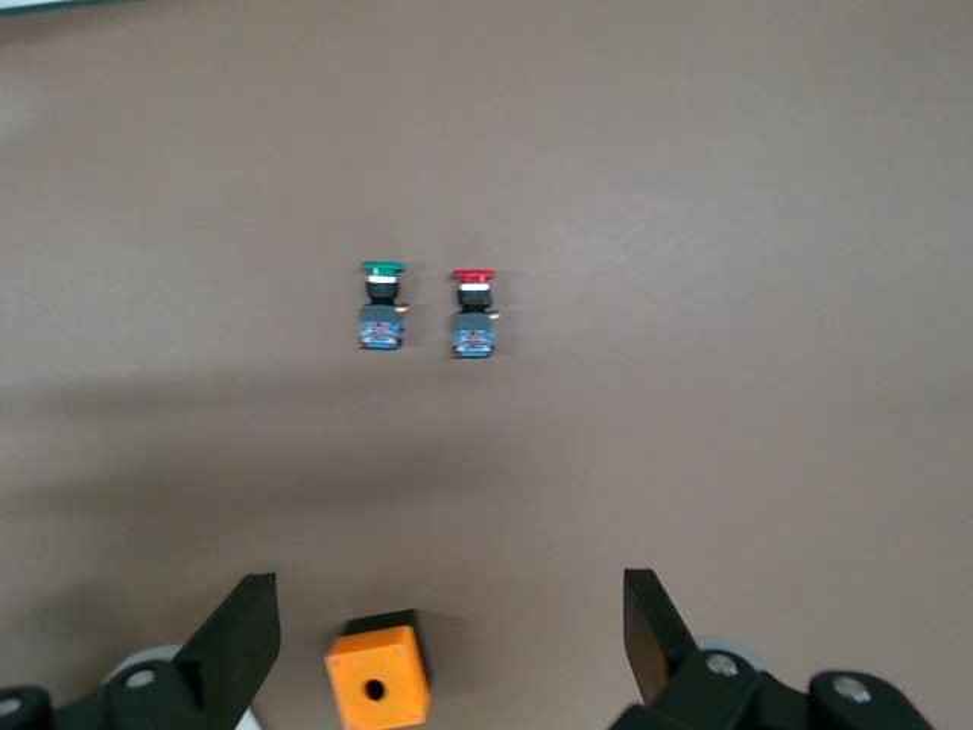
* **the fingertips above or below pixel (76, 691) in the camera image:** above
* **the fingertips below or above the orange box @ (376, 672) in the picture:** above
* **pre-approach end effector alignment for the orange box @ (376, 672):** 8.9 cm left / 25.8 cm down
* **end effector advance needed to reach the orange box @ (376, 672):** 33.8 cm
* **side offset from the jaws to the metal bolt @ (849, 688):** 6.8 cm right
